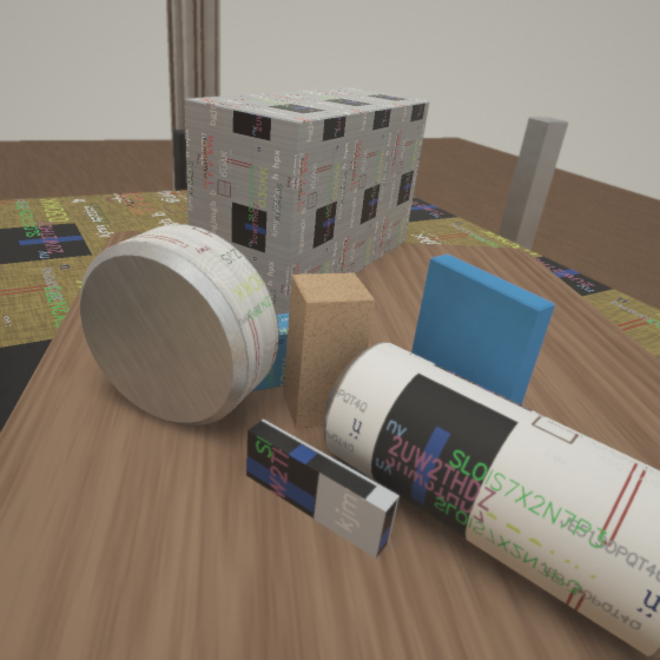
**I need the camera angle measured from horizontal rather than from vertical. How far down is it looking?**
approx. 29 deg

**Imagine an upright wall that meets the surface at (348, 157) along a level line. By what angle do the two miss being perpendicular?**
approx. 90 deg

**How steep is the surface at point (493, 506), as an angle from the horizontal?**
approx. 73 deg

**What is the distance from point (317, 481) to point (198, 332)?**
approx. 73 mm

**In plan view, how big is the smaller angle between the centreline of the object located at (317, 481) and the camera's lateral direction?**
approx. 35 deg

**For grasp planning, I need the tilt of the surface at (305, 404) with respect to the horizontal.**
approx. 90 deg

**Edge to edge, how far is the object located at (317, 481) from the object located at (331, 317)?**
approx. 27 mm

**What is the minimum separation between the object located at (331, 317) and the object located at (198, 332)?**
approx. 8 mm

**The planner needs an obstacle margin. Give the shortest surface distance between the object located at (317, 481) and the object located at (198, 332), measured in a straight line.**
approx. 14 mm

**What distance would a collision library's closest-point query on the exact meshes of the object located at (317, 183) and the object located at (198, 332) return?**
approx. 84 mm

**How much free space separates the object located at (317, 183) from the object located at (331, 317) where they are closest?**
approx. 77 mm

